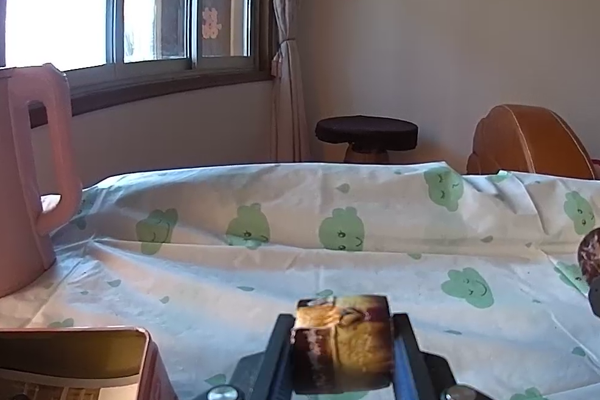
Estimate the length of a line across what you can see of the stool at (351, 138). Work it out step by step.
Actual size ≈ 56.7 cm
Edges: (316, 136), (417, 142)
Apparent size = √((417 − 316)² + (142 − 136)²) = 101 px
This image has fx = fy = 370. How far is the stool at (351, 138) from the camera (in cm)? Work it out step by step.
Distance = focal length × actual size ÷ apparent size = 370 × 56.7 ÷ 101 = 207.7 cm
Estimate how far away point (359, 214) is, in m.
0.368
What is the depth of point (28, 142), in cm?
25.9
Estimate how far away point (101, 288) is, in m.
0.277
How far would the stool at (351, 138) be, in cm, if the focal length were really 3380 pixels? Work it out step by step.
Distance = focal length × actual size ÷ apparent size = 3380 × 56.7 ÷ 101 = 1897.5 cm
